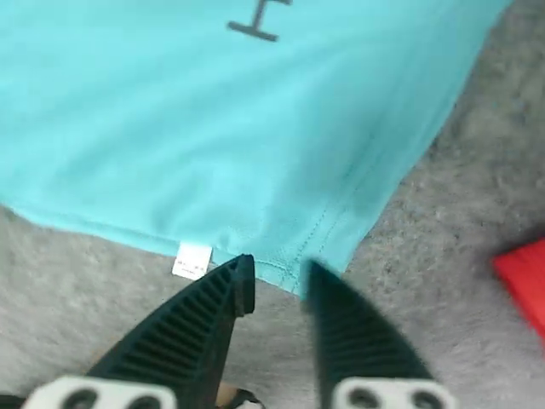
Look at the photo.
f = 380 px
- How far off is the small white tag @ (191,261) from whoever took this picture? Round it.
- about 20 centimetres
- Seen from the camera, which is farther off, the point at (2,81) or the point at (301,363)?
- the point at (301,363)
- Estimate the distance that separates the point at (511,306) and the small white tag @ (191,261). Round it.
- about 17 centimetres
- What's the range from the camera to the point at (90,358)? Round it.
- about 23 centimetres
- Depth ordering question: the point at (3,117) in front of the point at (511,306) relative to the camera?
- yes
- Tell me the distance from the viewpoint to the point at (153,152). Round it.
- about 17 centimetres
